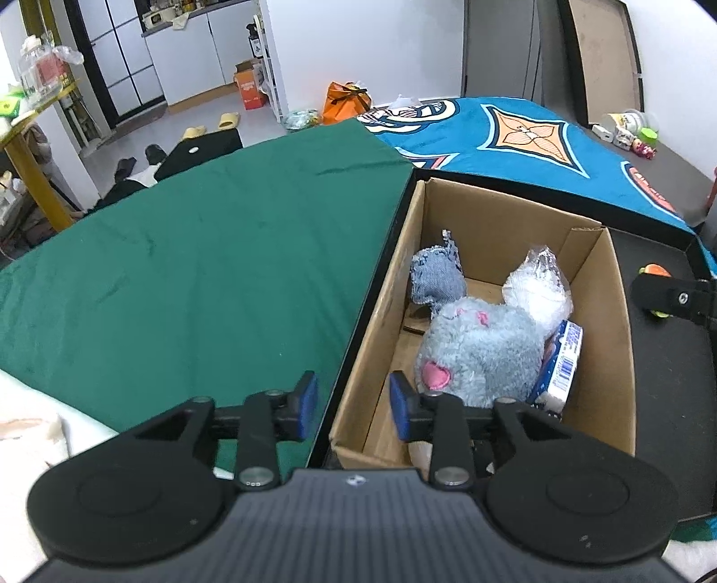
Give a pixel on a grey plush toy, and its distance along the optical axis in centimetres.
x=483, y=350, 17.3 cm
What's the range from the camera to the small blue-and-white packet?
17.3 cm
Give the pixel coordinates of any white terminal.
Not visible
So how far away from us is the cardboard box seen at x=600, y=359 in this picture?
17.2 cm
